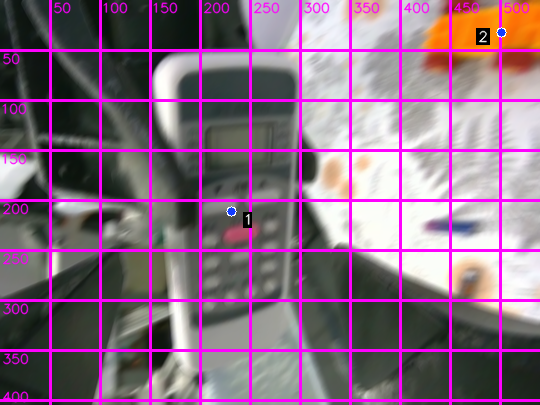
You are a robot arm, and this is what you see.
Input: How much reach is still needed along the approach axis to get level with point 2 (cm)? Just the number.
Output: 19.6
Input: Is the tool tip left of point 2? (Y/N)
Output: Y
